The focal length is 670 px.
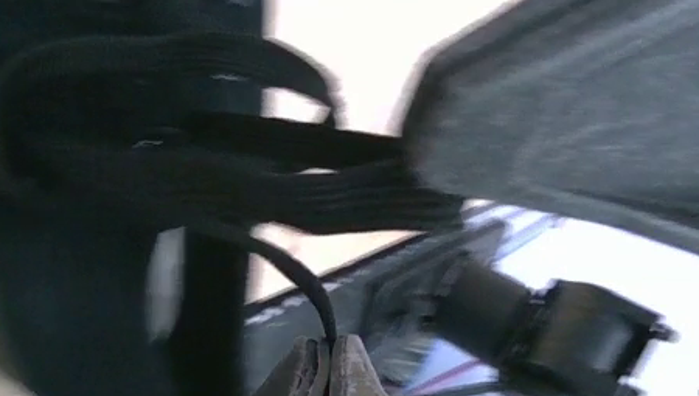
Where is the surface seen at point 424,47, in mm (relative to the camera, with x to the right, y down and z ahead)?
(37, -74, 333)

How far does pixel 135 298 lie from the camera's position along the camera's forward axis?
6.25 inches

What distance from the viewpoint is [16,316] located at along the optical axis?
0.16 metres

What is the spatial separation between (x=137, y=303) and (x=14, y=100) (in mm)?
55

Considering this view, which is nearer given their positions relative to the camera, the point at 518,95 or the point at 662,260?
the point at 518,95

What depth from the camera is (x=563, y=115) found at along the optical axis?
7.5 centimetres

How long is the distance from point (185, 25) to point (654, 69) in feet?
0.31

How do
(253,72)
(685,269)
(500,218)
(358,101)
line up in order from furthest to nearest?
(685,269), (500,218), (358,101), (253,72)

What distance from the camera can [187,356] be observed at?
0.659 ft

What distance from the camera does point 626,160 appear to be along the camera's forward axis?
0.08 meters

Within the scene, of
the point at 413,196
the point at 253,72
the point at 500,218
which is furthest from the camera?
the point at 500,218

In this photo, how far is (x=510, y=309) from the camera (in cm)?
43.3

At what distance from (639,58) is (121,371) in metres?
0.14

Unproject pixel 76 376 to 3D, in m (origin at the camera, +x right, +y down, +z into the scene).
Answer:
(-0.070, 0.046, 0.169)

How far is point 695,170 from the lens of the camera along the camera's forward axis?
0.284 feet

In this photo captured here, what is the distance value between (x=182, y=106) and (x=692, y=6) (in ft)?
0.35

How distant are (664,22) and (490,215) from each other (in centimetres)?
46.4

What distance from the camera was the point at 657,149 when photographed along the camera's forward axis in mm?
83

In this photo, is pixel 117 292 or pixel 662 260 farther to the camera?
pixel 662 260

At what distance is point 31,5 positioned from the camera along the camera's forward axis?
0.12 meters

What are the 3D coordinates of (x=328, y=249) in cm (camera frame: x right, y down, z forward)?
(-1.0, 2.7, 34.3)

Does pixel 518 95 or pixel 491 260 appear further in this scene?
pixel 491 260

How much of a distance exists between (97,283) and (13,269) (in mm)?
18
